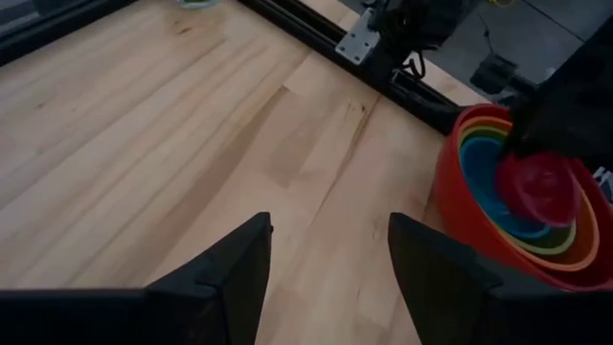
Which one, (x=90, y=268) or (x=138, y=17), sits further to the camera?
(x=138, y=17)

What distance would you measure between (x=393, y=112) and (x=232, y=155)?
0.290m

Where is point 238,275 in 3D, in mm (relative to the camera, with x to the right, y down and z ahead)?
(-15, 22, 67)

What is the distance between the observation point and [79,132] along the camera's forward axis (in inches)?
13.25

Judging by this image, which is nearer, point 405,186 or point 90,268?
point 90,268

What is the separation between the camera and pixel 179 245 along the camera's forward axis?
1.034ft

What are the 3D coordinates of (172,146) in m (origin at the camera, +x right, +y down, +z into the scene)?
(-0.161, -0.035, 0.366)

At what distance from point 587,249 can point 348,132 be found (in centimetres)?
33.4

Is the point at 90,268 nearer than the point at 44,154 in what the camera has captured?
Yes

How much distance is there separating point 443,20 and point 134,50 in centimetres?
42.1

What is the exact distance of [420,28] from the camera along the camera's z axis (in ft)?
1.390

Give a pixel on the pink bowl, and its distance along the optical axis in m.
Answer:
(541, 187), 0.390 m

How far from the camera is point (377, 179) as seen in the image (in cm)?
44.5

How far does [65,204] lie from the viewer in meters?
0.298

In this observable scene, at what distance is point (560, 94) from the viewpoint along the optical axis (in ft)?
0.959

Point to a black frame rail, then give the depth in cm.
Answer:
[384,57], 49.9 cm

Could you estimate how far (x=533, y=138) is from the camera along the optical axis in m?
0.332

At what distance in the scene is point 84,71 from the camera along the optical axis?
37.4cm

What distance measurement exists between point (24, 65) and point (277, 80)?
0.304 meters
